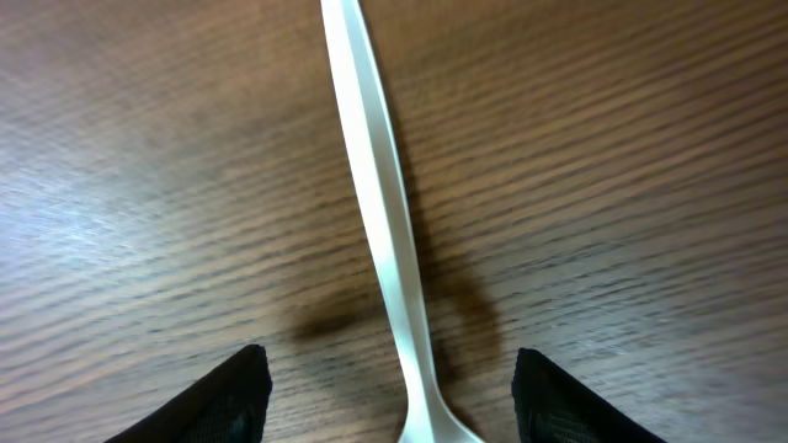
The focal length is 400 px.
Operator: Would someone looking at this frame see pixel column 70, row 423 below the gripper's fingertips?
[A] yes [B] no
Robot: A
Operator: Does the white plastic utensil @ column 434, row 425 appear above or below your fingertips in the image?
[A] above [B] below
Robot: B
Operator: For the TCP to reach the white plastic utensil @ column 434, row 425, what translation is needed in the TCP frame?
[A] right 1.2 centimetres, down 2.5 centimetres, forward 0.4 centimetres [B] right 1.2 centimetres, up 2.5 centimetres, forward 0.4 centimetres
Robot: A
